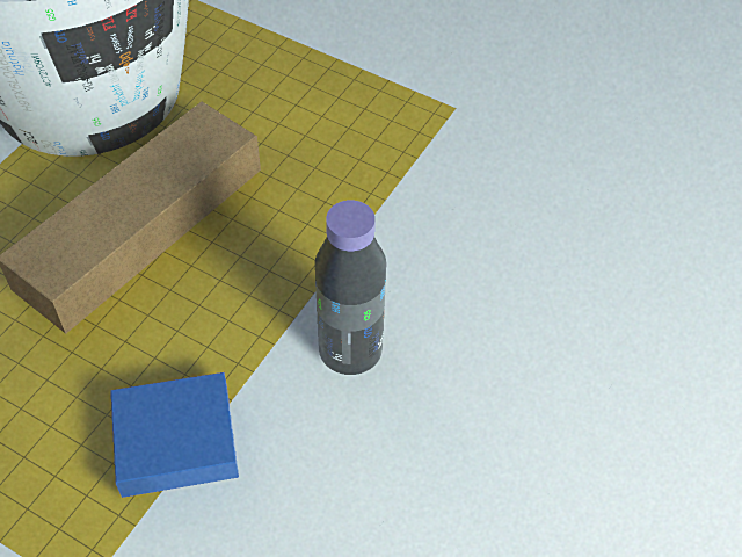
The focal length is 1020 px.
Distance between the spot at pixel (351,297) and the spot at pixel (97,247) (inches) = 8.2
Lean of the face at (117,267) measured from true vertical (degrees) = 0
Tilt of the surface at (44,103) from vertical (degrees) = 11
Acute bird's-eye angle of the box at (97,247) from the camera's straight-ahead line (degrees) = 38
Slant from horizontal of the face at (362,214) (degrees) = 0
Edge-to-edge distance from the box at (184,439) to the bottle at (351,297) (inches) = 2.8
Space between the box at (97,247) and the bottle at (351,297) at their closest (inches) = 5.7
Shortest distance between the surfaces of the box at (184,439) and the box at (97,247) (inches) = 2.9
